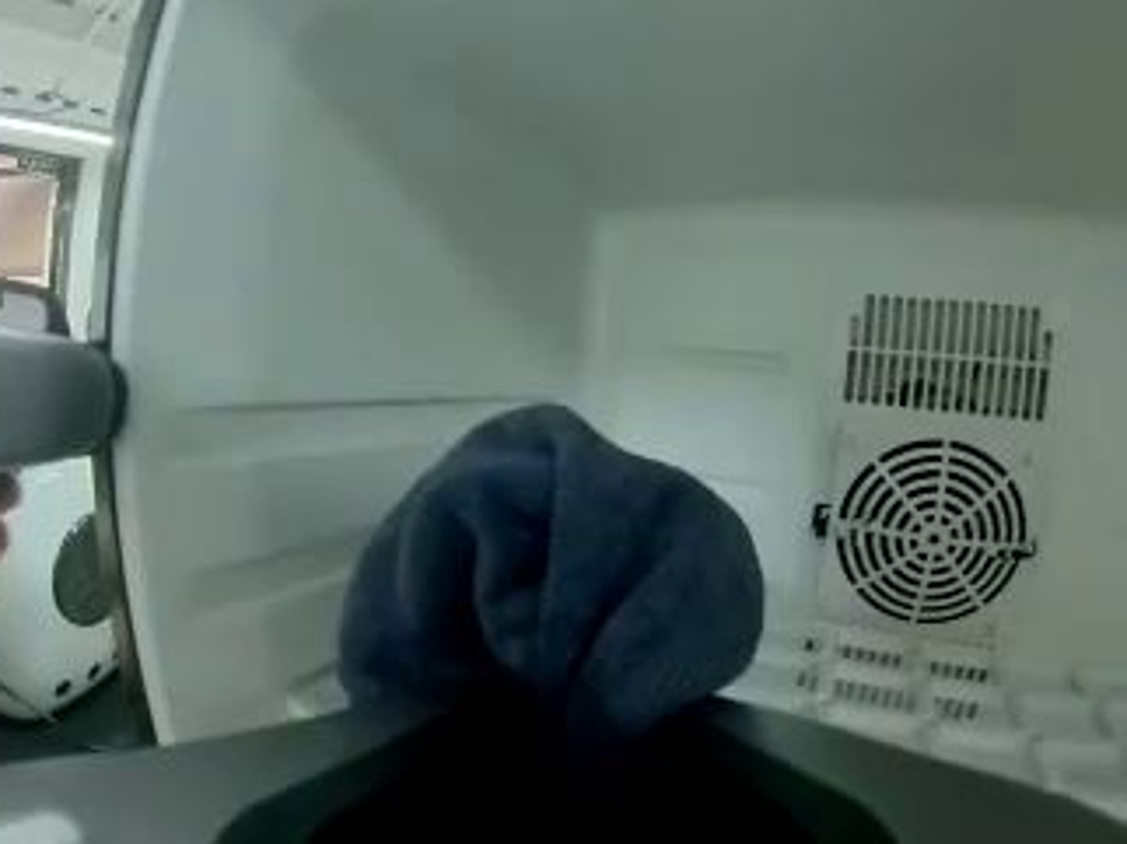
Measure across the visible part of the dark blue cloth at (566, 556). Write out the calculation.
True size: about 5.4 cm
Opposite edges: (532, 702), (596, 433)
Size in the image = sqrt((596 - 532)^2 + (702 - 433)^2) = 277 px
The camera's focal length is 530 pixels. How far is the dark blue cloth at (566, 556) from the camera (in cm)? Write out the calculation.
Distance = focal length * true size / size in the image = 530 * 5.4 / 277 = 10.3 cm
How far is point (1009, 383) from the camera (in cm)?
18.5
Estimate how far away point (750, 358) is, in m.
0.236
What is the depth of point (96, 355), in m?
0.092
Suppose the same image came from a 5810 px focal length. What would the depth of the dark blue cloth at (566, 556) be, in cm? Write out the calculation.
Distance = focal length * true size / size in the image = 5810 * 5.4 / 277 = 113.3 cm
